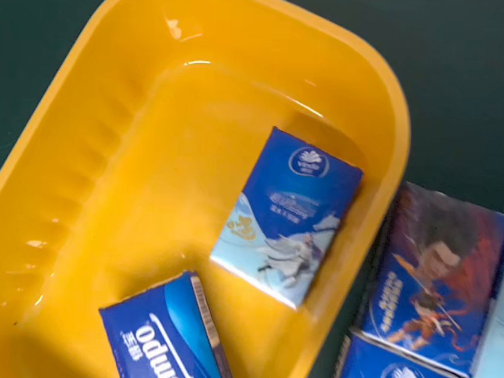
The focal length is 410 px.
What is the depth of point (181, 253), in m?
0.245
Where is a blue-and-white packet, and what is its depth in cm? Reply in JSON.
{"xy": [285, 216], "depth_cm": 20.9}
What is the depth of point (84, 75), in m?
0.217
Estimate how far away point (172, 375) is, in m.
0.204
